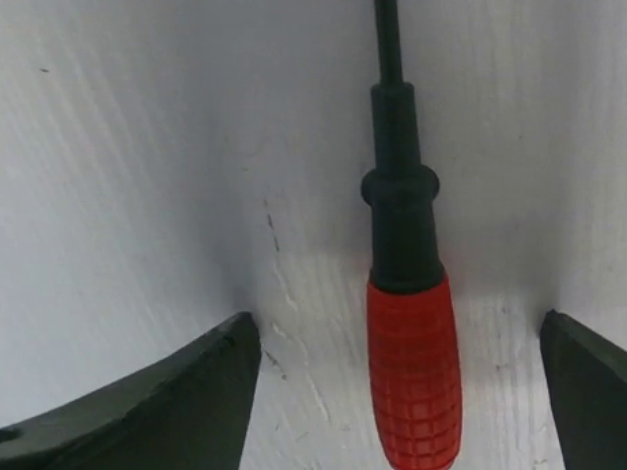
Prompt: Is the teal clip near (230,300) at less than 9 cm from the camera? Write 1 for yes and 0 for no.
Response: Teal clip not found.

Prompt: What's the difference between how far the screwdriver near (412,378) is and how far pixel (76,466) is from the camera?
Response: 6.7 cm.

